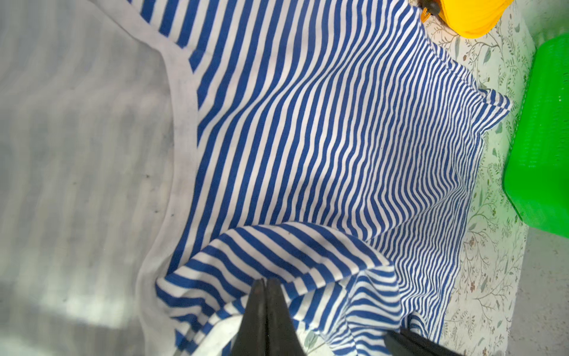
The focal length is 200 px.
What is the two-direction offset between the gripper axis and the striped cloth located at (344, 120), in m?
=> Move 0.059 m to the right and 0.052 m up.
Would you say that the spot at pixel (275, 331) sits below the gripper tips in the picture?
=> Yes.
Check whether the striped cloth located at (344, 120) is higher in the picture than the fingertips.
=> Yes.
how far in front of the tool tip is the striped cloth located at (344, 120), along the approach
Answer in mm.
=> 103 mm forward.
